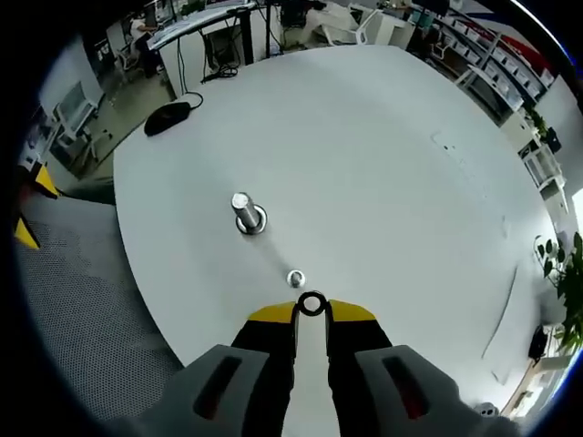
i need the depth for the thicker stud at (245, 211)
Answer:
About 17.9 cm
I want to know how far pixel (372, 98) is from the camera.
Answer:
About 34.5 cm
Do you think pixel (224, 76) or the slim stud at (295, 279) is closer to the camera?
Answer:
The slim stud at (295, 279)
